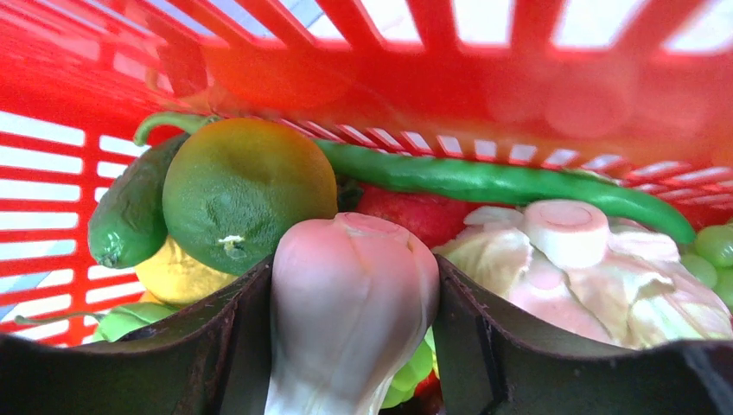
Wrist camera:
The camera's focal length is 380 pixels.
> What's the camera's distance to the point at column 123, row 183?
A. 16.0 cm
B. 22.4 cm
C. 31.5 cm
A
> Next, the distance between the point at column 127, row 153 and the point at column 123, row 183.
A. 35.8 cm
B. 77.3 cm
C. 7.7 cm
D. 16.6 cm
C
> i need the depth for the point at column 121, row 253
A. 9.8 cm
B. 23.6 cm
C. 36.8 cm
D. 15.2 cm
D
> Tell me how far into the scene the point at column 127, row 153 sits, measured from the camera.
A. 45.8 cm
B. 22.2 cm
C. 10.8 cm
B
> Quick sanity check: the point at column 411, row 398 more than 8 cm out from the camera?
A. Yes
B. No
A
> Estimate the distance from the camera to the point at column 315, row 258.
A. 20.2 cm
B. 10.9 cm
B
